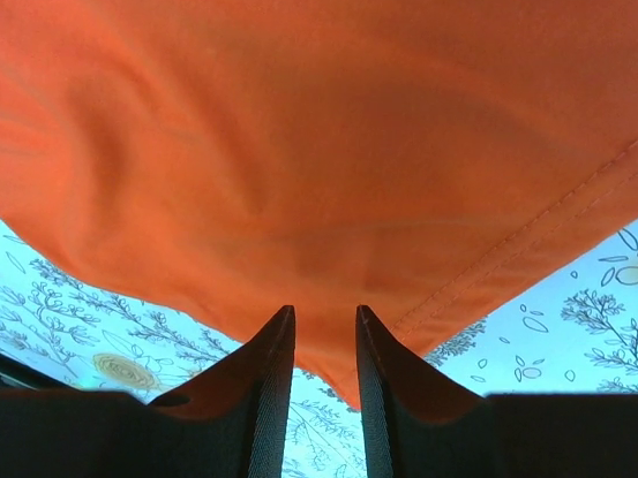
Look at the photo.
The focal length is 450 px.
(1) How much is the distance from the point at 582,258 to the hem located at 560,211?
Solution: ~2.2cm
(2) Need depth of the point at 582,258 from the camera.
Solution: ~13.2cm
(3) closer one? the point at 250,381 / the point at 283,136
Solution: the point at 250,381
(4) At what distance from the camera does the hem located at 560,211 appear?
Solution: ~12.1cm
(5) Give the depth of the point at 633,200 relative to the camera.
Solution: ~11.3cm
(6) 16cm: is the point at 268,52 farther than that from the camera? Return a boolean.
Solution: false
